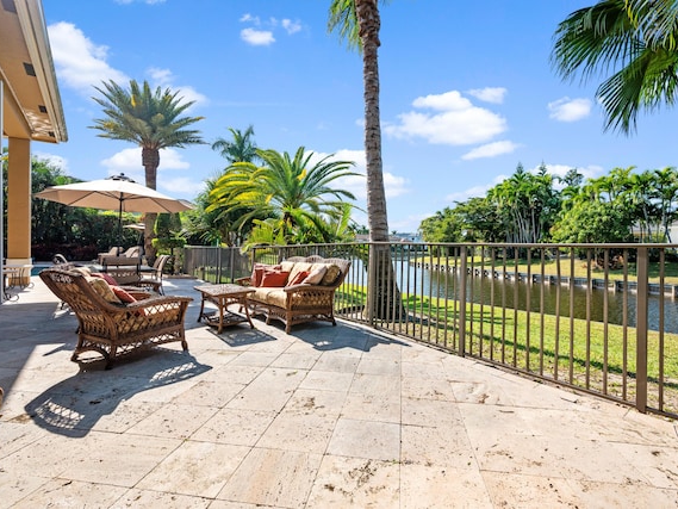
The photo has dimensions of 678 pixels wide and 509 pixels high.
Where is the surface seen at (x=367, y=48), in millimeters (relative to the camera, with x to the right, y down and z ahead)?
(514, -3656, 6438)

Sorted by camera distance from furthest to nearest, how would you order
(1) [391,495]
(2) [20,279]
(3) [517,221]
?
1. (3) [517,221]
2. (2) [20,279]
3. (1) [391,495]

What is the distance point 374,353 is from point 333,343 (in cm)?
59

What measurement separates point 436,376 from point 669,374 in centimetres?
236

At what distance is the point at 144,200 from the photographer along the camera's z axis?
8.53 metres

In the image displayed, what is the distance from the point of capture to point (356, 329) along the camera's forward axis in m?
5.07

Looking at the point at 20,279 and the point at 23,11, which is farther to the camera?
the point at 20,279

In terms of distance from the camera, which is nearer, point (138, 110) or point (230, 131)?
point (138, 110)

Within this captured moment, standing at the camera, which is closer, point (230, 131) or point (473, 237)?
point (230, 131)

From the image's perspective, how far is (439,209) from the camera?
6075 cm

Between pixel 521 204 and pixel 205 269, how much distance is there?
121 feet

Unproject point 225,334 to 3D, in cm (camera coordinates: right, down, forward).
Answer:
(-143, 101, 468)

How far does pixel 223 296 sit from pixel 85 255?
899 inches

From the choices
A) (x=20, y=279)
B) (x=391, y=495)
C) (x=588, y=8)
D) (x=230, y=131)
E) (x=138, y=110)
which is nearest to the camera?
(x=391, y=495)

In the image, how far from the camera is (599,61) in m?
4.74

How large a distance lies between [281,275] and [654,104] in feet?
18.8

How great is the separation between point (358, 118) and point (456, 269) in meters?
3.99

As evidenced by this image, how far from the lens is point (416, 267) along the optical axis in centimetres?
452

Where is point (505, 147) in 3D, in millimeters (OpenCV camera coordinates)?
(16500, -10594, 35372)

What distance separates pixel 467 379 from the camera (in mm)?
3107

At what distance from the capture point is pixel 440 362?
11.7ft

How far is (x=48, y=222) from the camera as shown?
21865 mm

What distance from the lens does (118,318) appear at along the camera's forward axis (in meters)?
3.39
